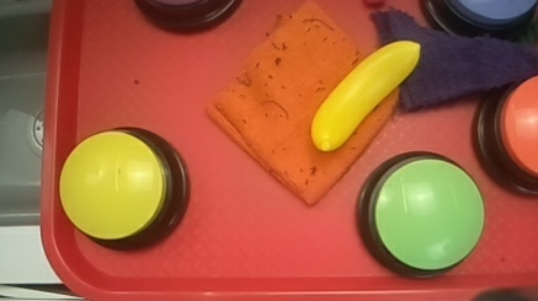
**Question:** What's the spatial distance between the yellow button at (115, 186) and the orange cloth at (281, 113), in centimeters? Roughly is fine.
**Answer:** approx 12 cm

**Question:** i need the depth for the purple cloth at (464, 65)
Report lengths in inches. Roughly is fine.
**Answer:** It's 11 in away.

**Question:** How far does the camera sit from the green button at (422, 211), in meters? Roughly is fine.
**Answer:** Maybe 0.25 m.

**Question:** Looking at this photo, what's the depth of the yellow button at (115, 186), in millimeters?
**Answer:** I'd say 250 mm.

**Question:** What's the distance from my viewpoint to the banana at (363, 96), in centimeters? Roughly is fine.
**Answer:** Roughly 25 cm from the viewpoint.

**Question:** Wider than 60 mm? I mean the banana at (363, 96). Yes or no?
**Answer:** no

